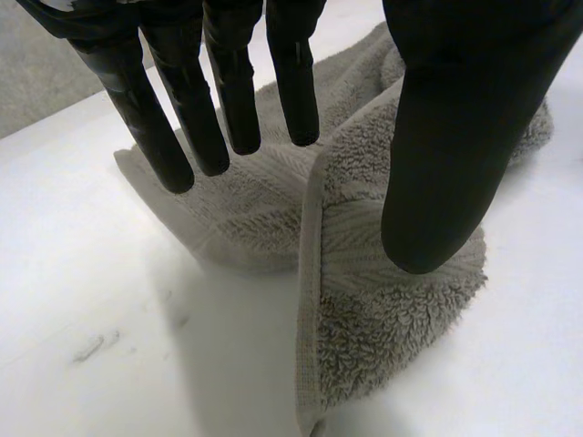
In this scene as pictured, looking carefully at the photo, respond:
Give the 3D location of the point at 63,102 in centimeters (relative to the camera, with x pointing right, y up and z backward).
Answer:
(-39.0, 20.3, -60.4)

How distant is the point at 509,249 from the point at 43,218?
13.77 inches

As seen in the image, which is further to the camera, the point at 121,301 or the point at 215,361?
the point at 121,301

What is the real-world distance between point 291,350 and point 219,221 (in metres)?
0.10

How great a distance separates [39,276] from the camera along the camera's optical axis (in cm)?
24.5

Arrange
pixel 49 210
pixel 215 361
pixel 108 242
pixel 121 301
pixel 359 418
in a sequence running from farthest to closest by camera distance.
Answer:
pixel 49 210
pixel 108 242
pixel 121 301
pixel 215 361
pixel 359 418

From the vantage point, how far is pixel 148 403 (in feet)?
0.49

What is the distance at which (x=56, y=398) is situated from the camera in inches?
6.50

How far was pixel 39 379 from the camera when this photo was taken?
0.18m

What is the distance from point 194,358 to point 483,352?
119 mm

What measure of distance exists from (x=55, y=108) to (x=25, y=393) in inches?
22.79

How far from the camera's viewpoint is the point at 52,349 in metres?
0.19

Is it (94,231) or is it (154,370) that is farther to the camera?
(94,231)

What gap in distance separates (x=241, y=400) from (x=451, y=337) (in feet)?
0.28

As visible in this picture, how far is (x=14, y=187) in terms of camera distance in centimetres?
39.2

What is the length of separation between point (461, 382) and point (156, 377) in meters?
0.12

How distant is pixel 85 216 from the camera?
29.1 cm

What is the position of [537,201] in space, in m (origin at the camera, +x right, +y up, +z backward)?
(0.122, 0.010, -0.176)

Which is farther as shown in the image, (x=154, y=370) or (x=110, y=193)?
(x=110, y=193)

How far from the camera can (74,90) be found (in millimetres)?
605

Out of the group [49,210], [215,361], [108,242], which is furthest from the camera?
[49,210]

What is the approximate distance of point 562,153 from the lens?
195 millimetres

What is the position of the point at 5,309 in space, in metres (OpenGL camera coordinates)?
(-0.185, -0.056, -0.228)
